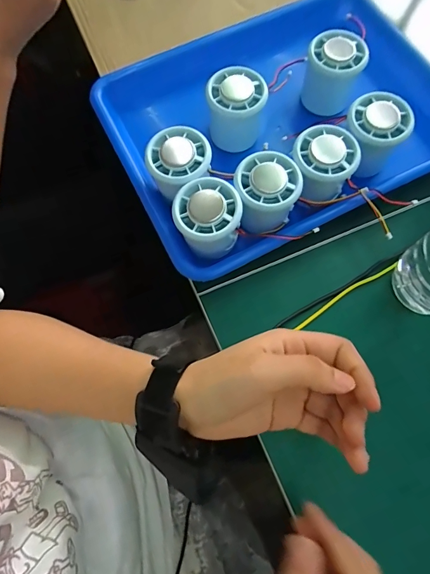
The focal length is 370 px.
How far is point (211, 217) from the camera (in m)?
0.29
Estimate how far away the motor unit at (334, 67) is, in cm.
38.2
